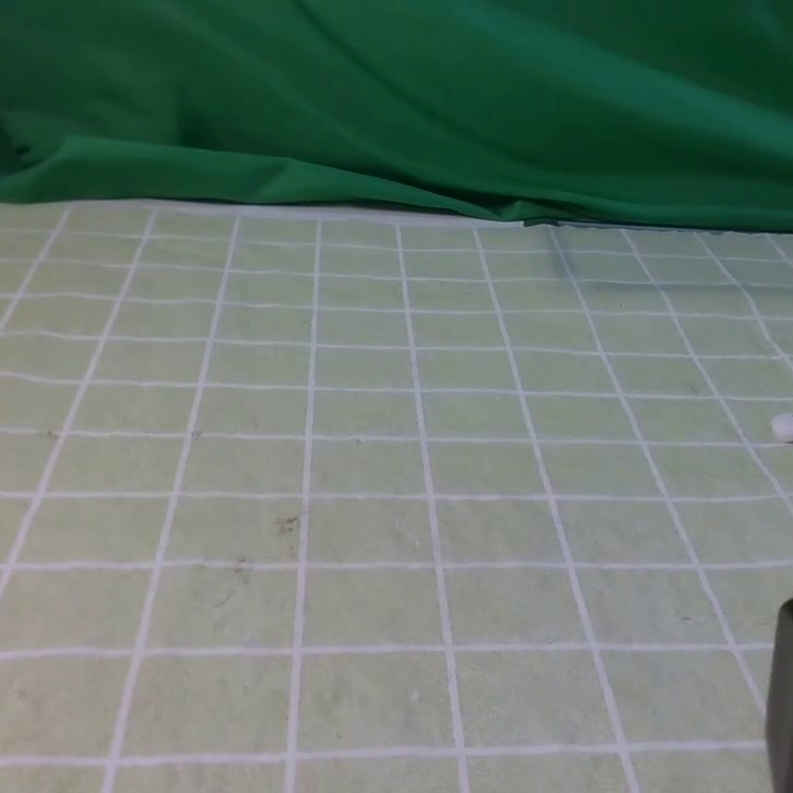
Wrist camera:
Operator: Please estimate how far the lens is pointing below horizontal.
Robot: 32 deg
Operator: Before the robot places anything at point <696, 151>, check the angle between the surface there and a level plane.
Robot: 85 deg
